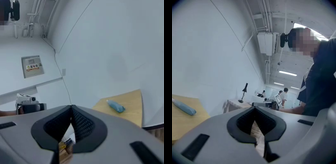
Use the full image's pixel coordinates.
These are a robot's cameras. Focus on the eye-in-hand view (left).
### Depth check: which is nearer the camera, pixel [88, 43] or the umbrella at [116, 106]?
The umbrella at [116, 106].

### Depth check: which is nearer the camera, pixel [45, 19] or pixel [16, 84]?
Pixel [16, 84].

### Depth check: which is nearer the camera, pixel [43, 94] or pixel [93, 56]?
Pixel [93, 56].

